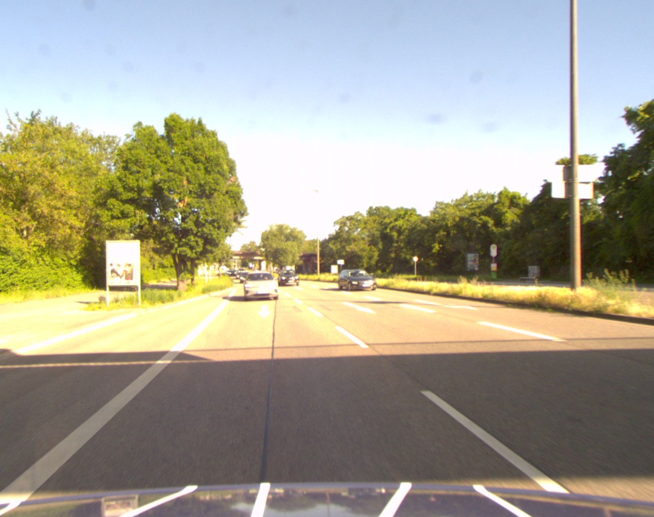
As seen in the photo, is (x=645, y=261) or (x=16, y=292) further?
(x=645, y=261)

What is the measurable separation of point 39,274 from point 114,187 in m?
6.89

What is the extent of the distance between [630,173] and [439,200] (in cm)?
3064

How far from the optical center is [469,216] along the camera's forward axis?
59.3 meters

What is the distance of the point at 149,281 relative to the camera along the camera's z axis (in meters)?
46.5

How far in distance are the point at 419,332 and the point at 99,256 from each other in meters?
28.8

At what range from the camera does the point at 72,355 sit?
8.10 metres

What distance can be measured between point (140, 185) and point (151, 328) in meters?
14.9

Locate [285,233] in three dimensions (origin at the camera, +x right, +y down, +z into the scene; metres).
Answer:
(-8.44, -4.64, 77.27)

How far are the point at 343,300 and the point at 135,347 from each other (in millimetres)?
12459

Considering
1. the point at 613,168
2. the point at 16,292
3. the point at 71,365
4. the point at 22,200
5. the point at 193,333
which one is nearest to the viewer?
the point at 71,365

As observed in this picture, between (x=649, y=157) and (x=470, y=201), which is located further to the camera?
(x=470, y=201)

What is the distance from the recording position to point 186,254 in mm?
26223

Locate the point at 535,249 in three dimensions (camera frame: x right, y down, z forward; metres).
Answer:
(20.39, -0.79, 45.84)

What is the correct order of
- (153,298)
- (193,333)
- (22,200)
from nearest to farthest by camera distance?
(193,333)
(153,298)
(22,200)

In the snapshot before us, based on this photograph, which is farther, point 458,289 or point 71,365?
point 458,289

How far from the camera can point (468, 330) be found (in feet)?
35.0

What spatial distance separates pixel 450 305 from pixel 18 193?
23.7 meters

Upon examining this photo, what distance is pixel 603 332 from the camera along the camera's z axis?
10.1 metres

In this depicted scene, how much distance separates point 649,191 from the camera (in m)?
33.0

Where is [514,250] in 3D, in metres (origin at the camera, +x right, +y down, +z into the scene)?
(19.37, -0.75, 48.20)

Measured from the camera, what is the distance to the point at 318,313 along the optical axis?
1491cm

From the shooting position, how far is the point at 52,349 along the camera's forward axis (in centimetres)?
880
